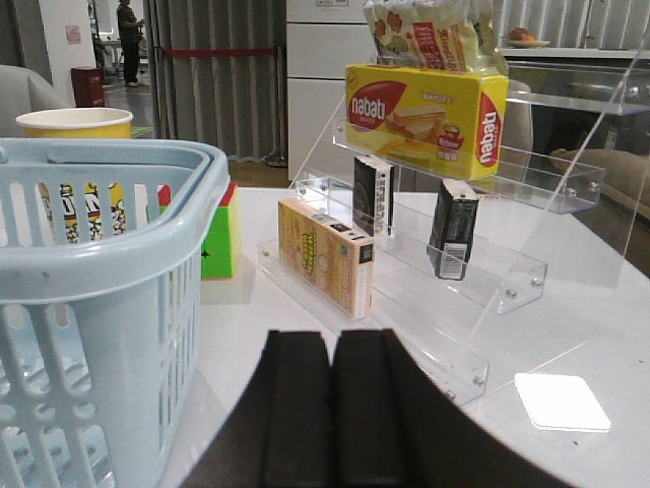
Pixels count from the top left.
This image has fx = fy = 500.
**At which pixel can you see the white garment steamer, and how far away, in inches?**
White garment steamer not visible

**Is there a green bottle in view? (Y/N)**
N

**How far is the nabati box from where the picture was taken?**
18.7 inches

